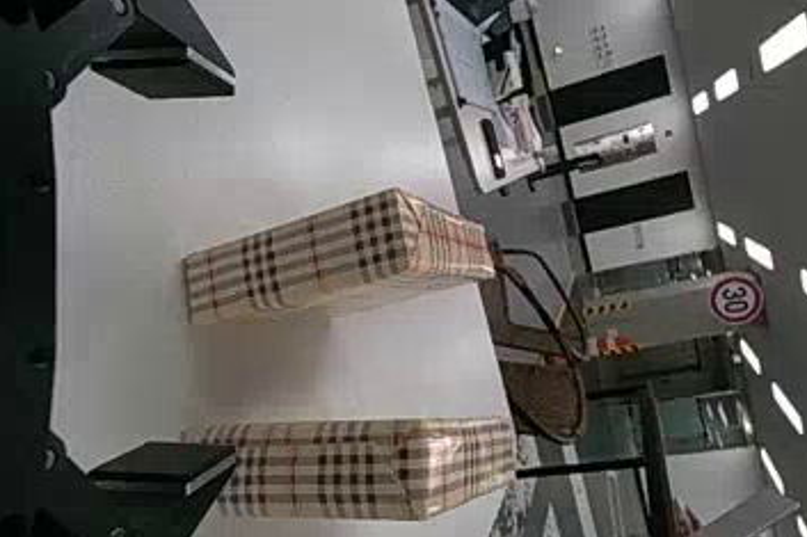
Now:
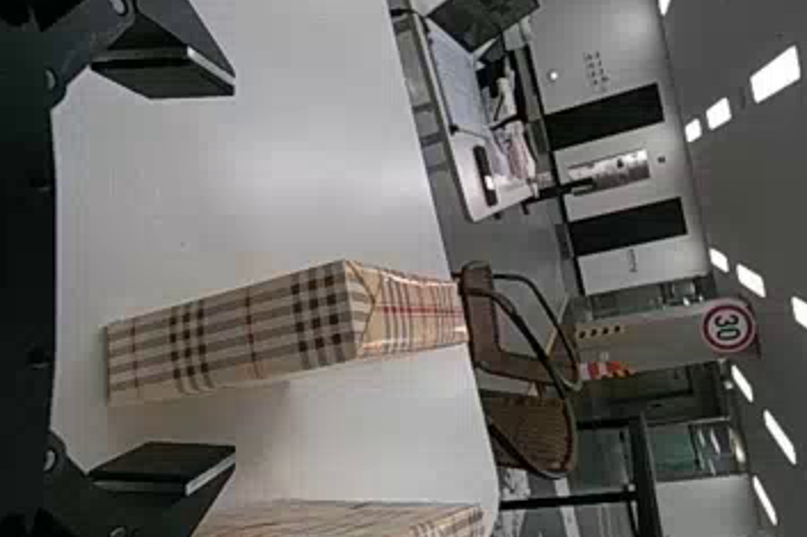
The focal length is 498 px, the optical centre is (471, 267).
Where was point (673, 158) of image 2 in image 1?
[680, 132]
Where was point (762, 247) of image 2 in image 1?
[771, 221]
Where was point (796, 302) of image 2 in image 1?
[805, 274]
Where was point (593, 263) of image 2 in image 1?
[599, 240]
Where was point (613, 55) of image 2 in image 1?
[619, 28]
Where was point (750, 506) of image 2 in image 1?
[758, 478]
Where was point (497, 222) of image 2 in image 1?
[504, 198]
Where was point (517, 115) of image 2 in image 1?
[523, 88]
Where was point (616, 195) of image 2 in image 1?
[622, 170]
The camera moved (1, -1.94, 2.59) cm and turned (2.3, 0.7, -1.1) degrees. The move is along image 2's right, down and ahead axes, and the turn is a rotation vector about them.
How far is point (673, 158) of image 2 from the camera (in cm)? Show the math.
Match in image 1: (680, 132)
Lens distortion: small
Without the rotation = (680, 132) rotated by (-2.3, -0.7, 1.1) degrees = (673, 158)
Disparity in x = 673 − 673 = 0 px, too small to triangulate
Depth ≈ 922.0 cm
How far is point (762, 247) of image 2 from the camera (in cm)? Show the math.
Match in image 1: (771, 221)
Lens distortion: small
Without the rotation = (771, 221) rotated by (-2.3, -0.7, 1.1) degrees = (763, 247)
Disparity in x = 763 − 762 = 1 px, too small to triangulate
Depth ≈ 602.3 cm
